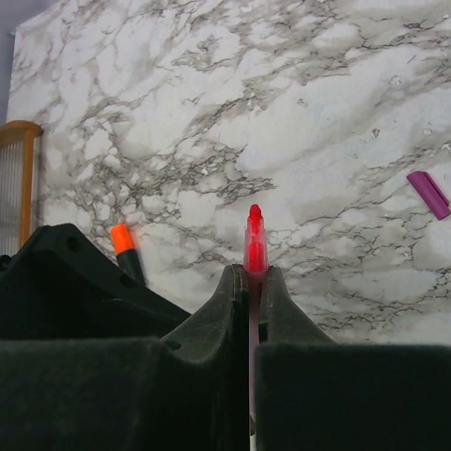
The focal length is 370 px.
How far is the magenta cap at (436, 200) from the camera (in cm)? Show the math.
Real size: about 4.1 cm
Opposite edges: (414, 172), (448, 216)
Size in the image = sqrt((448 - 414)^2 + (216 - 172)^2) = 56 px
Distance = focal length * real size / size in the image = 370 * 4.1 / 56 = 27.1 cm
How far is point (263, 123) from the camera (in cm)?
36.9
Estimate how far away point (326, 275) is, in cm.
32.1
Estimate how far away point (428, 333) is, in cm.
27.7
